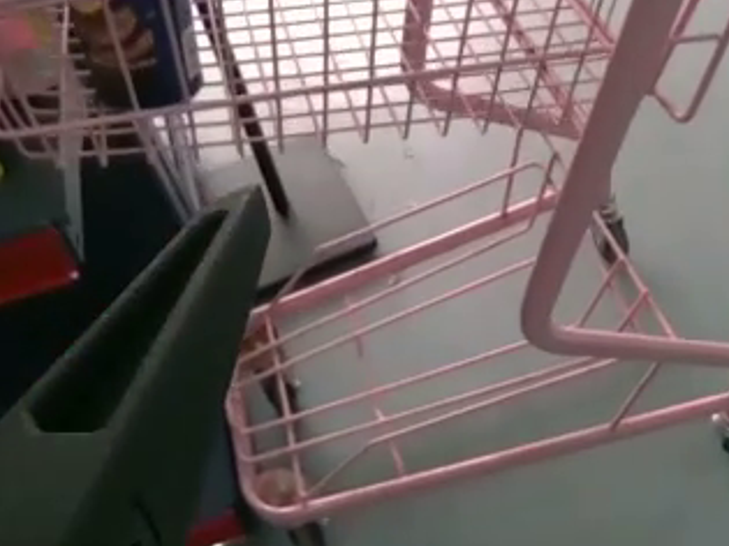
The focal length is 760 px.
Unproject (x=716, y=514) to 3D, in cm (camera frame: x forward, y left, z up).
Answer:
(87.0, -41.8, -29.1)

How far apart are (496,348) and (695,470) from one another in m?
0.31

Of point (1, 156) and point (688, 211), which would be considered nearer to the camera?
point (1, 156)

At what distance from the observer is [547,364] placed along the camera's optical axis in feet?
3.35

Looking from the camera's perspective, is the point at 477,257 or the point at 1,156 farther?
the point at 477,257

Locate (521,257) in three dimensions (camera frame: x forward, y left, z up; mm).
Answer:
(1137, -238, 22)

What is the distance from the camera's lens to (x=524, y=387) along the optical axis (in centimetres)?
99.9

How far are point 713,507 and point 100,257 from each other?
727 mm

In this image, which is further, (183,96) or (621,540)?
(621,540)

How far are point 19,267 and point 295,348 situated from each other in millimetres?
509

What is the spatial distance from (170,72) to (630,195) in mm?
901

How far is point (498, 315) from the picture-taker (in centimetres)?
109.7

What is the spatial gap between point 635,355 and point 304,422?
1.557ft

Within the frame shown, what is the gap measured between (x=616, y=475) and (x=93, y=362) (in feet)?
3.05

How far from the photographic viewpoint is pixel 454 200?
1.25 metres

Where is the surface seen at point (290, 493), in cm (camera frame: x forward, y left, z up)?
(85.7, 7.5, -23.6)

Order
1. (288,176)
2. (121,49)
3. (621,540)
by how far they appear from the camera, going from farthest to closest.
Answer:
(288,176) → (621,540) → (121,49)

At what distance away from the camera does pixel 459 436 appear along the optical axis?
97.4cm

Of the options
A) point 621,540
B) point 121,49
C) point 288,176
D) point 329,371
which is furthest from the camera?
point 288,176

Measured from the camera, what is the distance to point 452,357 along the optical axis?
1048mm

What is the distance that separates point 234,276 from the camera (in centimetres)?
11.0

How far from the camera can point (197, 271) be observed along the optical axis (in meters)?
0.10

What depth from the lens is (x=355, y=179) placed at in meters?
1.32
